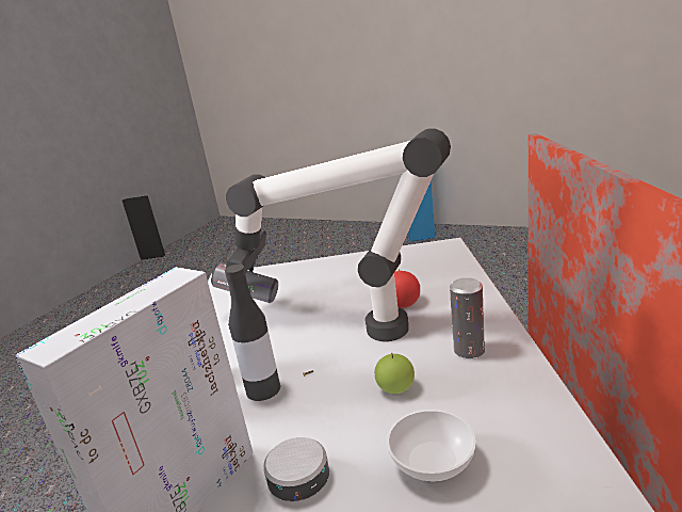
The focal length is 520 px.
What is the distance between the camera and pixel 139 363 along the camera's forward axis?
580mm

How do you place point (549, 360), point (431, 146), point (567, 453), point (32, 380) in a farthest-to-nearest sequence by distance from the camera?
1. point (549, 360)
2. point (431, 146)
3. point (567, 453)
4. point (32, 380)

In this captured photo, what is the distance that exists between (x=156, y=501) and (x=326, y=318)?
0.535 metres

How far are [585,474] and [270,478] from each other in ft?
1.298

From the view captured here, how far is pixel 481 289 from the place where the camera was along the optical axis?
851mm

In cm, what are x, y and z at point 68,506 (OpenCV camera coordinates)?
(-94.1, 86.3, 180.8)

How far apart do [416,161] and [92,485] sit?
606mm

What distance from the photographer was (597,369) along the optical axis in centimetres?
110.6

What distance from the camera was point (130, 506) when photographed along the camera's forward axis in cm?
59.0

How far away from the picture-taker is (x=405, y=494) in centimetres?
66.0

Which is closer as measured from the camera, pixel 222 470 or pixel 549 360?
pixel 222 470

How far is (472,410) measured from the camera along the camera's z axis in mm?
782

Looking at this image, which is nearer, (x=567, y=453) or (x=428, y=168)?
(x=567, y=453)

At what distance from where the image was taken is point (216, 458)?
27.56 inches

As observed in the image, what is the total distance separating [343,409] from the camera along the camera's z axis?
2.707 ft

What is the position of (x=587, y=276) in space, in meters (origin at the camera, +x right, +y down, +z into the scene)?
(0.513, 0.043, 1.088)

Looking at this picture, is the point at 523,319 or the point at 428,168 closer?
the point at 428,168

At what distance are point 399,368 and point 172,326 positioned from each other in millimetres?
363

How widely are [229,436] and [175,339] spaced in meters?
0.183

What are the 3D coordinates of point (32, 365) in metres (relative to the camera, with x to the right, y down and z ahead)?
(-0.297, 0.105, 0.504)

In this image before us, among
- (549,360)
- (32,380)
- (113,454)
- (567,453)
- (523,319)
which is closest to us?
(32,380)

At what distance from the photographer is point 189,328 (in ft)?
2.086

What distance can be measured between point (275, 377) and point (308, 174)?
0.349 m
